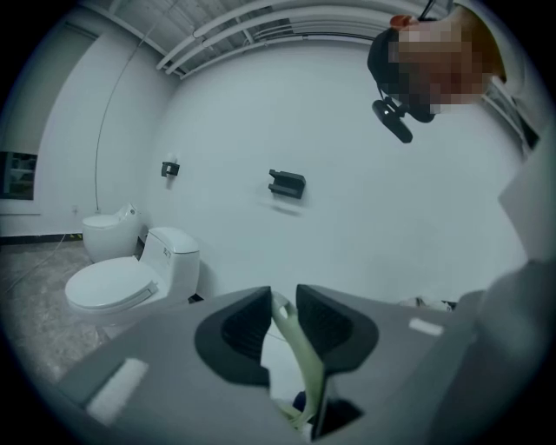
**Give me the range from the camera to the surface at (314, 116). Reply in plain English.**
The surface at (314, 116) sits about 0.624 meters away.

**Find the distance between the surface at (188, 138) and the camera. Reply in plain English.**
It's about 0.963 meters away.

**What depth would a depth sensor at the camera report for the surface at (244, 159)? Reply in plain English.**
0.762 meters.

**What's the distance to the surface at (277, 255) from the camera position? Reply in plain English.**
Its depth is about 0.699 meters.

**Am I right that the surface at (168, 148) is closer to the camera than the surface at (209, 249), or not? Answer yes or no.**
no

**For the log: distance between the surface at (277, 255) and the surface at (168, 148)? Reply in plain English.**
About 1.632 meters, straight-line.

